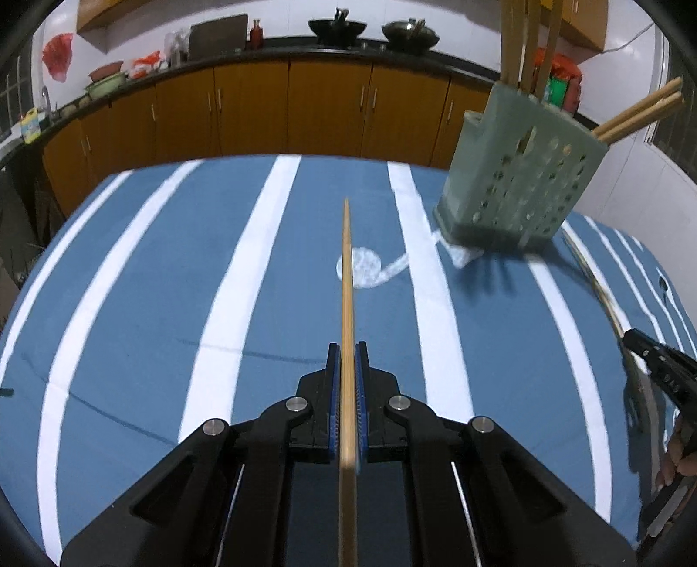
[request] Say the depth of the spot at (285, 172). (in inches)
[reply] Its depth is about 10.8 in.
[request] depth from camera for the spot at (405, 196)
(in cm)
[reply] I'd say 26.6 cm.
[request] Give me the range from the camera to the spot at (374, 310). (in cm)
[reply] 17.2 cm.
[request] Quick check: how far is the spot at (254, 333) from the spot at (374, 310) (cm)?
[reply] 7.7 cm
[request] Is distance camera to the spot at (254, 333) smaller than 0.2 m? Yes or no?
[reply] Yes
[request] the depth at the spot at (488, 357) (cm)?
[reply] 15.5 cm from the camera.
